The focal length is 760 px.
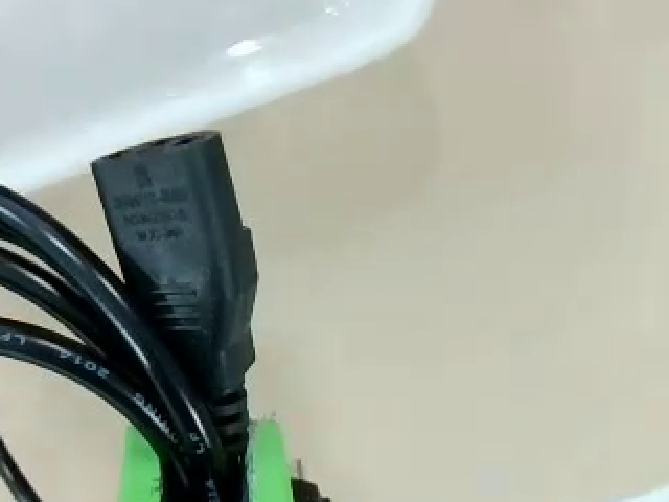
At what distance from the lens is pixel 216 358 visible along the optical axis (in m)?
0.136

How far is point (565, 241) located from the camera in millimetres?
460

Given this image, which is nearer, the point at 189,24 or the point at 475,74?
the point at 189,24

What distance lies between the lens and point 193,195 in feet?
0.415

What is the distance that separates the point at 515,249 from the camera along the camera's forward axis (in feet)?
1.500

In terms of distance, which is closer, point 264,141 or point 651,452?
point 264,141

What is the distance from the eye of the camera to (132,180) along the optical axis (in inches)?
4.96

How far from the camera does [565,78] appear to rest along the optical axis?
0.439m

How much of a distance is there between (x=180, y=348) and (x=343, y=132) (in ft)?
1.022

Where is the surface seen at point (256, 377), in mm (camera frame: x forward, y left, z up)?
(457, 47, -77)

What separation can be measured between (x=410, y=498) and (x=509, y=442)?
0.075 m

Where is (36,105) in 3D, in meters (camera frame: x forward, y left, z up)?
(0.405, 0.168, 0.085)

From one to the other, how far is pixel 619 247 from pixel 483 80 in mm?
138

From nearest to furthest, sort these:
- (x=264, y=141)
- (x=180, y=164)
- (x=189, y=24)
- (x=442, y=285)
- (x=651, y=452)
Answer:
(x=180, y=164)
(x=189, y=24)
(x=264, y=141)
(x=442, y=285)
(x=651, y=452)

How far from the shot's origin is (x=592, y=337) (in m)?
0.475

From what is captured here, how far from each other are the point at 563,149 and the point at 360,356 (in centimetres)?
17.7

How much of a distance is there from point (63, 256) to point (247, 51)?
0.998ft

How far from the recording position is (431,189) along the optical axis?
445mm

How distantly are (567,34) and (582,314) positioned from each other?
0.569 feet

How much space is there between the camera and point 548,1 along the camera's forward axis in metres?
0.429

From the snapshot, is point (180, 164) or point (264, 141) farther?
point (264, 141)

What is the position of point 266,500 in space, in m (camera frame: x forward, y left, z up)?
(0.122, 0.011, -0.042)

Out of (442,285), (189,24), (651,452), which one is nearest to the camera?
(189,24)
